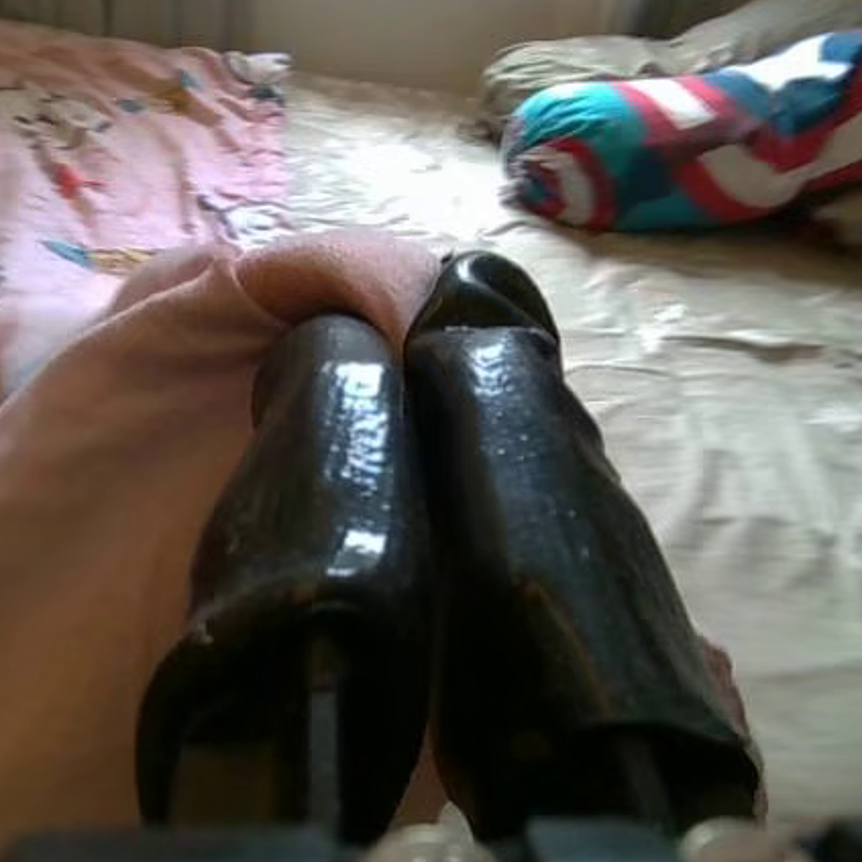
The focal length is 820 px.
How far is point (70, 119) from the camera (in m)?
1.045
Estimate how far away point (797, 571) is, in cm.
66.3
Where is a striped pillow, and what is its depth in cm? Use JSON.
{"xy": [744, 121], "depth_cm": 110.5}
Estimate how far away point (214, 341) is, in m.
0.100
